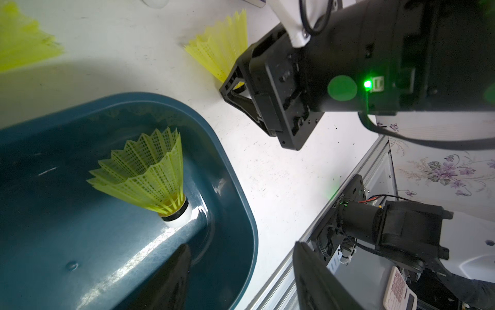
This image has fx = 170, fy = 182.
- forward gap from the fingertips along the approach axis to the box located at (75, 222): 3 cm
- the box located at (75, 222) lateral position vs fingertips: 13 cm to the left
